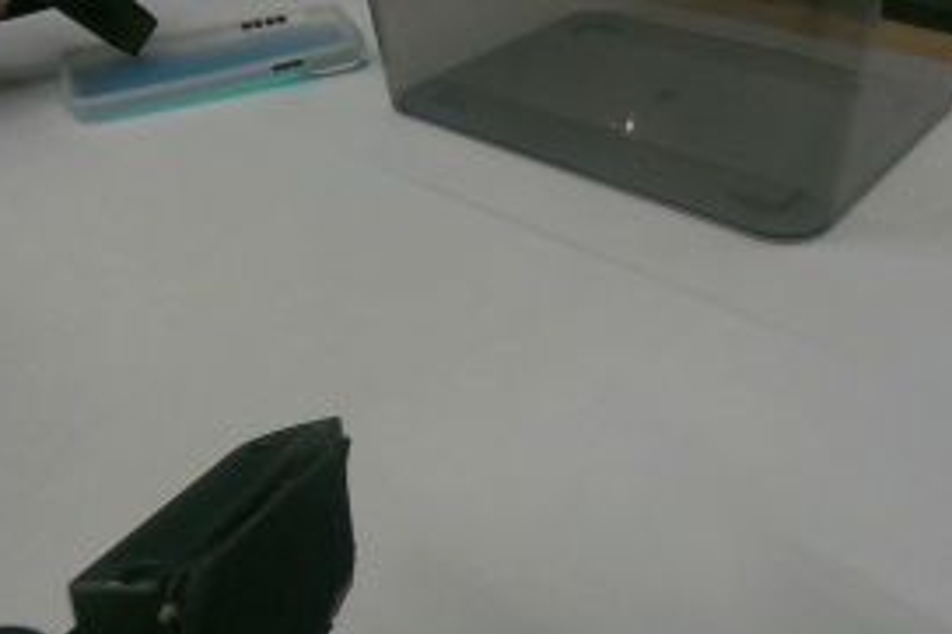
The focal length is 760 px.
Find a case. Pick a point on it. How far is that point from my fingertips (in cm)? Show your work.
Where the fingertips would meet: pixel (649, 477), depth ≈ 11.2 cm
Case: pixel (208, 61), depth ≈ 39.6 cm
Ahead = object depth - fingertip depth = 39.6 - 11.2 = 28.4 cm
Right of the fingertips ≈ -20.9 cm
Down from the fingertips ≈ -19.7 cm
Straight-line distance = √(ahead² + right² + down²) = √(28.4² + (-20.9)² + (-19.7)²) = 40.4 cm
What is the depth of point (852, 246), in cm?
26.7
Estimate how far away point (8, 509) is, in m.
0.197
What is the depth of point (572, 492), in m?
0.195
